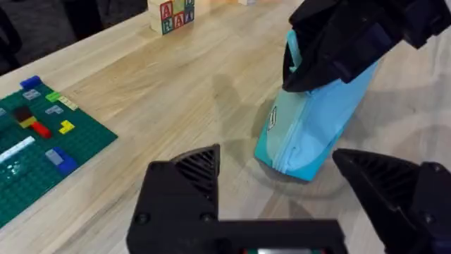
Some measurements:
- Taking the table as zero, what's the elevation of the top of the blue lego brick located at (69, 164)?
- It reaches 1.8 cm.
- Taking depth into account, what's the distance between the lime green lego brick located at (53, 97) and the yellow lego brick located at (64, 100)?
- approx 1.7 cm
